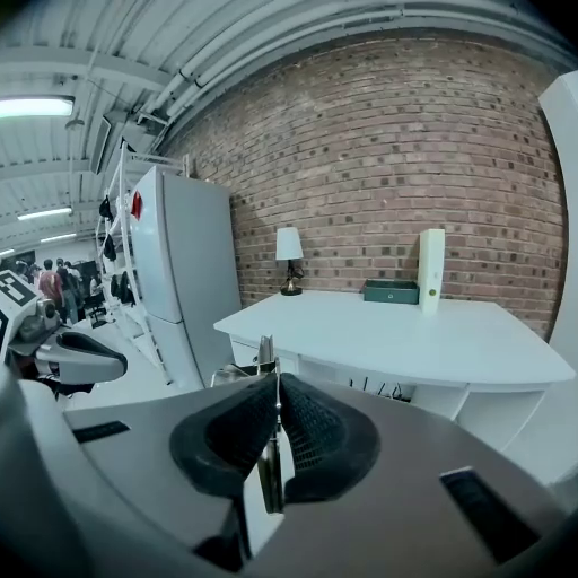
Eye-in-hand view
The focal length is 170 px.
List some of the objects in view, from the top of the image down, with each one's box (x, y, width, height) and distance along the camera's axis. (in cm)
1. white refrigerator: [130, 167, 110, 224]; 85.5 cm
2. table lamp: [275, 227, 29, 69]; 90.7 cm
3. dark green box: [362, 280, 57, 25]; 72.7 cm
4. white cabinet: [231, 340, 28, 26]; 67.6 cm

